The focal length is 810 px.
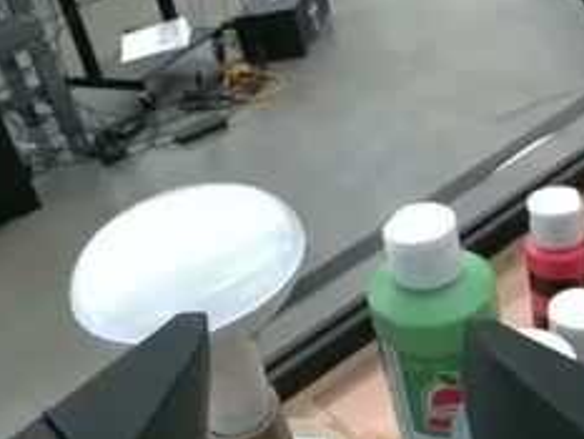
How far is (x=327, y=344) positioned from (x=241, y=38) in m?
2.994

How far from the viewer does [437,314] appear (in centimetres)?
29.9

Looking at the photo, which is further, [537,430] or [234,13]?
[234,13]

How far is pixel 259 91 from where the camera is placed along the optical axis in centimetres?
312.3

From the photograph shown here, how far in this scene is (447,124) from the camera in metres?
2.555

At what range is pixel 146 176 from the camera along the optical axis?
2.738 m

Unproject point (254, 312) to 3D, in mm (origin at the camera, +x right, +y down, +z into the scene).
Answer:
(-14, 33, 293)

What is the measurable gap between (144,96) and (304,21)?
733 millimetres

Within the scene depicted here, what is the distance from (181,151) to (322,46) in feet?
2.872

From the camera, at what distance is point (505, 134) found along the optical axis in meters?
2.424

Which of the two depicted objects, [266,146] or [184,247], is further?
[266,146]

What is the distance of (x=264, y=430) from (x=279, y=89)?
281.2 centimetres

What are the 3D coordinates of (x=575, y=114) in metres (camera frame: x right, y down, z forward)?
(0.836, -0.312, 2.429)

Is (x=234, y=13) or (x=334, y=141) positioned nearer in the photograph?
(x=334, y=141)

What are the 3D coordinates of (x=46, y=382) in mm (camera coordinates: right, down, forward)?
(-593, 392, 1937)

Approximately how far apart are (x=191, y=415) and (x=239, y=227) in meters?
0.230

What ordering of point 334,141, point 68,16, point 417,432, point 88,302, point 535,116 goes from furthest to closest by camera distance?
point 68,16, point 334,141, point 535,116, point 417,432, point 88,302

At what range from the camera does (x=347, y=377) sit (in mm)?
480

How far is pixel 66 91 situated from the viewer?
290.4 centimetres

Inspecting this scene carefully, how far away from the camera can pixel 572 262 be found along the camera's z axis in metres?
0.409

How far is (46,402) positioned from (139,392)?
1.923 m

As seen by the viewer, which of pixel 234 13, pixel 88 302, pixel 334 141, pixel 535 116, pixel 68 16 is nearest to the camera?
pixel 88 302

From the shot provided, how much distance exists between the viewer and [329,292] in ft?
6.501
